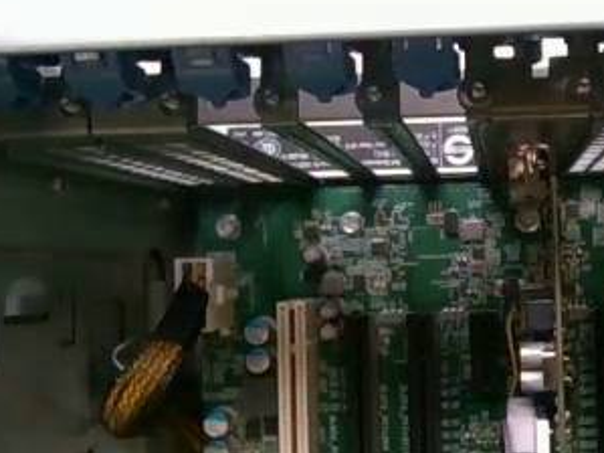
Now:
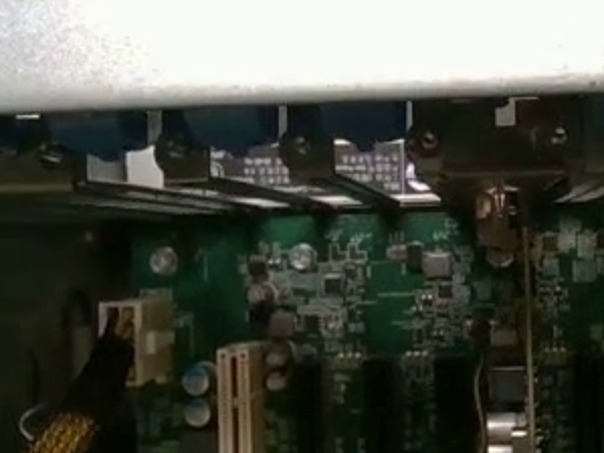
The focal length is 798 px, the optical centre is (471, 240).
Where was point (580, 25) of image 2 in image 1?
out of view
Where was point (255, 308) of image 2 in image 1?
[310, 267]
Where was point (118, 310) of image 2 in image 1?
[191, 265]
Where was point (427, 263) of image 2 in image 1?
[462, 229]
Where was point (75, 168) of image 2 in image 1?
[189, 114]
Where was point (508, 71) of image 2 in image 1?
[548, 13]
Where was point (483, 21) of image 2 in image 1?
out of view
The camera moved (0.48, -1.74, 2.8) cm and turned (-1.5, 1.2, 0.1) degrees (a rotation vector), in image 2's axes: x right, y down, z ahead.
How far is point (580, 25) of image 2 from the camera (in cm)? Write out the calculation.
Same point in image 1: out of view, so can't triangulate
Depth ≈ 8.6 cm
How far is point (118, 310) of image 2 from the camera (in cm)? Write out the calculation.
Same point in image 1: (191, 265)
Lens distortion: small
With the camera's turn undone = (191, 265) rotated by (1.5, -1.2, -0.1) degrees = (172, 245)
Disparity in y = 245 - 310 = -65 px
Pixels from centre = 245 - 240 = 5 px
Depth = (focal length · move down - pixels from centre · move ahead) / disparity = (798 · (-1.74) - 5 · 2.8) / (-65) = (-1388.52 - 14) / (-65) = -1402.52 / (-65) = 21.6 cm
